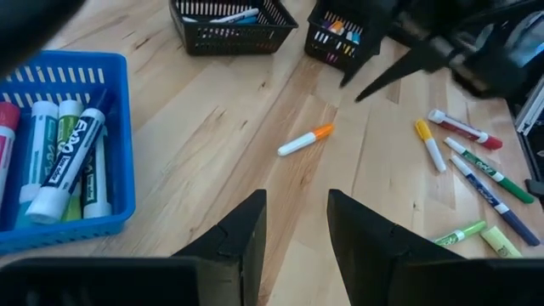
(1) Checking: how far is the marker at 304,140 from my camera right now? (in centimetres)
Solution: About 30.7 cm.
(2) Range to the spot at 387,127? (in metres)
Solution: The spot at 387,127 sits about 0.383 m away.
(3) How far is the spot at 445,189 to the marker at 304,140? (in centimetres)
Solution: Straight line: 19.5 cm.
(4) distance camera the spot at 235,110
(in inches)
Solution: It's roughly 12.4 in from the lens.
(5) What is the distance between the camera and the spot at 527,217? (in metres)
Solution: Close to 0.360 m.
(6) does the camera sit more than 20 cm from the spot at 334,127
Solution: yes
